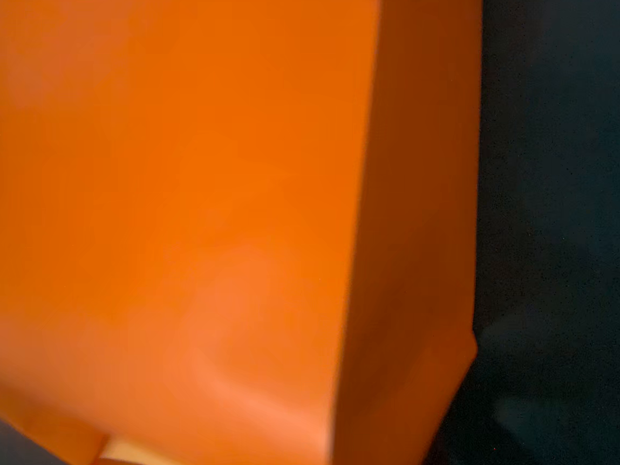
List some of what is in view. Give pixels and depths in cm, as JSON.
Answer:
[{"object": "paper", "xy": [150, 179], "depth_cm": 6.2}]

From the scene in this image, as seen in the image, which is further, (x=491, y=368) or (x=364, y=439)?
(x=491, y=368)

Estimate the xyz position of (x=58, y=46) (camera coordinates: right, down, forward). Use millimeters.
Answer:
(-42, -31, 74)

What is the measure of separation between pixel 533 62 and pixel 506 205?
38 mm

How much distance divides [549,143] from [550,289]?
0.036 m

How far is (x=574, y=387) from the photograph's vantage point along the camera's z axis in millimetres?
80

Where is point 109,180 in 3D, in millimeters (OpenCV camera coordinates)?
(-30, -8, 66)

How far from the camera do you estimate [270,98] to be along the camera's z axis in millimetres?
53

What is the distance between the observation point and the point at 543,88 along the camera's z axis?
0.085 metres

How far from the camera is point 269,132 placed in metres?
0.053

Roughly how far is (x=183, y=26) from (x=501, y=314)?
9.2 centimetres

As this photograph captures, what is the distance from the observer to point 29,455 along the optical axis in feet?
0.733

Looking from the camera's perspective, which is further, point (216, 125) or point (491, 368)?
point (491, 368)

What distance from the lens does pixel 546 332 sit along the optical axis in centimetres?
8.4

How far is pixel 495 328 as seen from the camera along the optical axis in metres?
0.092

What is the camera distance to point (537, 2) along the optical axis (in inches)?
3.41
